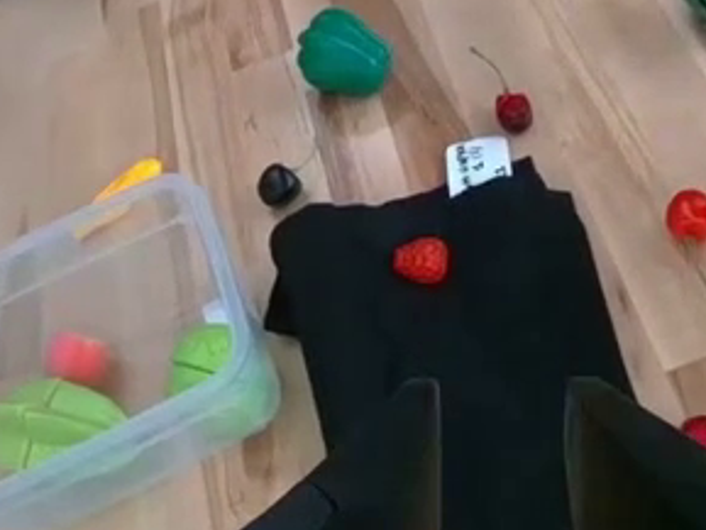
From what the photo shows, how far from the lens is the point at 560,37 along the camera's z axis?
18.55 inches

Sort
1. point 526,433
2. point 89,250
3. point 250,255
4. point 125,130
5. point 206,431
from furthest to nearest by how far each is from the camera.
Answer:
point 125,130 → point 250,255 → point 89,250 → point 206,431 → point 526,433

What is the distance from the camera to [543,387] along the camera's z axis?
35.6 centimetres

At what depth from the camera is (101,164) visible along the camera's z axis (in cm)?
52.8

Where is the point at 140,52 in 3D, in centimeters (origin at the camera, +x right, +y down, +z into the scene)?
(-14.7, -14.9, 57.4)

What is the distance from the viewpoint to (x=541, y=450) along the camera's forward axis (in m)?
0.341

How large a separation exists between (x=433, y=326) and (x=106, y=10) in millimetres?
382

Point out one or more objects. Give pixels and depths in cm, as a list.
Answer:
- strawberry [418,260]: 39.7 cm

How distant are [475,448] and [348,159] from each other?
198 mm

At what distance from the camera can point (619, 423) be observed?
84 mm

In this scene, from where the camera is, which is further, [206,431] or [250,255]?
[250,255]

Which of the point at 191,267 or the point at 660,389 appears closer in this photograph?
the point at 660,389

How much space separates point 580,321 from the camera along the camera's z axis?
0.370 meters

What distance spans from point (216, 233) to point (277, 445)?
0.110 m

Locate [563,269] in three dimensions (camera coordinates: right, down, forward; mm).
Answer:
(105, 3, 386)

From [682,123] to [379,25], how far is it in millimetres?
208

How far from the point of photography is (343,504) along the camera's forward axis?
0.069m

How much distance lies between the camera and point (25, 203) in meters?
0.530
